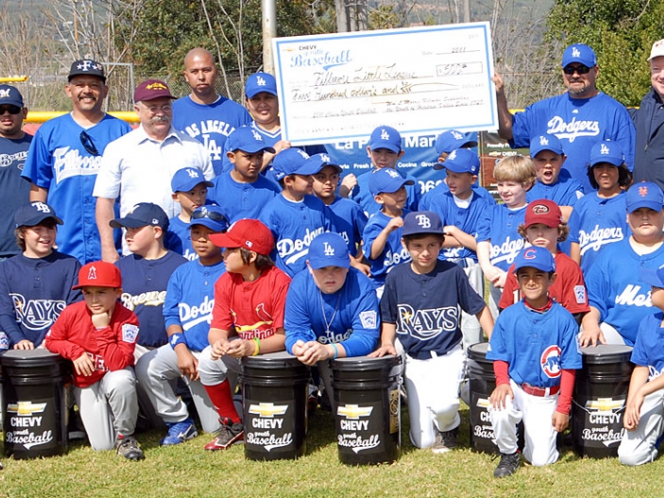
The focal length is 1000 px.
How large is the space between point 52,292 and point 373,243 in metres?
2.25

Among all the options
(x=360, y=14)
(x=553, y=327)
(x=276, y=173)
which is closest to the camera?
(x=553, y=327)

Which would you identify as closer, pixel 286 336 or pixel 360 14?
pixel 286 336

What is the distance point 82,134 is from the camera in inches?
306

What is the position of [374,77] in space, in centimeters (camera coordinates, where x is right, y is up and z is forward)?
(37, 148, 861)

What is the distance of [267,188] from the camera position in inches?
299

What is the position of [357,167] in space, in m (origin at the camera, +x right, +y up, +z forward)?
(0.26, 0.82, 10.08)

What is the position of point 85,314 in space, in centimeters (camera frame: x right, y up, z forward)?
(-161, -42, 659)

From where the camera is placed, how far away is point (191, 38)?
27600 millimetres

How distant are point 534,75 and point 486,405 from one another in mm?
20194

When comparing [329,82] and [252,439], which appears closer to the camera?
[252,439]

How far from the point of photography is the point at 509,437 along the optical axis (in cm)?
578

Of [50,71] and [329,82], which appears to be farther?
[50,71]

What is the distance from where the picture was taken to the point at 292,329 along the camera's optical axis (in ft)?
20.8

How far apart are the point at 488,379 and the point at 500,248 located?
1.27 metres

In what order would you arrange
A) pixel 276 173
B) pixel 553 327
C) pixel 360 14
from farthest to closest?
1. pixel 360 14
2. pixel 276 173
3. pixel 553 327

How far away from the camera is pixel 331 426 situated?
7.05 meters

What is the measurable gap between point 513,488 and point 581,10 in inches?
801

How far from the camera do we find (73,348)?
643cm

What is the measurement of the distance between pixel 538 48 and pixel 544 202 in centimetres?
2308

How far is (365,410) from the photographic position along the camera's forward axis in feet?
19.8

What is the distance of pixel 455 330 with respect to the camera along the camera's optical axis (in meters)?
6.54

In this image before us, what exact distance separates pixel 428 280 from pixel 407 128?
8.10 feet
